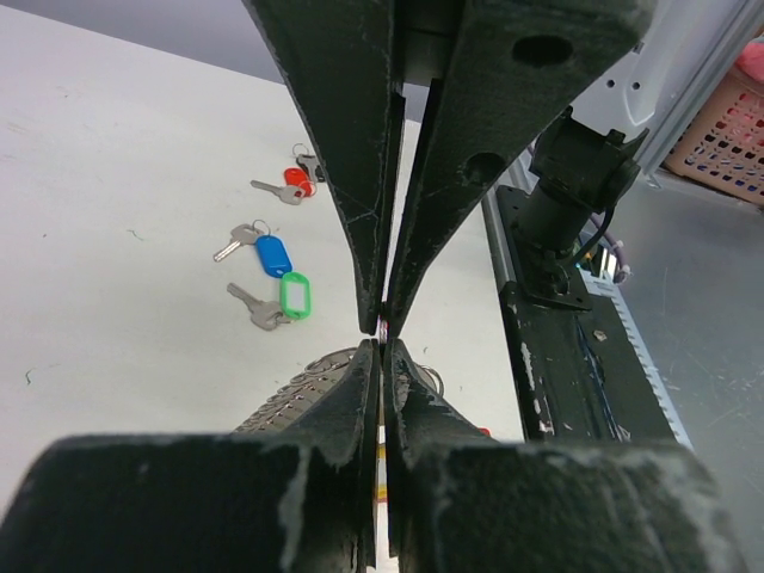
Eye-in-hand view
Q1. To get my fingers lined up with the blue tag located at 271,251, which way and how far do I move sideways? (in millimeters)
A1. Should be 92 mm left.

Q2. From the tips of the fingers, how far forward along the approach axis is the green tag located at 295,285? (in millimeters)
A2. 149 mm.

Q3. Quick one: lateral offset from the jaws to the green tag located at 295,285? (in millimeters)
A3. About 69 mm left, I think.

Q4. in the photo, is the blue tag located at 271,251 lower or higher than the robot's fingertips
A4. The blue tag located at 271,251 is higher in the photo.

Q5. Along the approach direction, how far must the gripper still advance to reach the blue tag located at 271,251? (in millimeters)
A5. The blue tag located at 271,251: 184 mm.

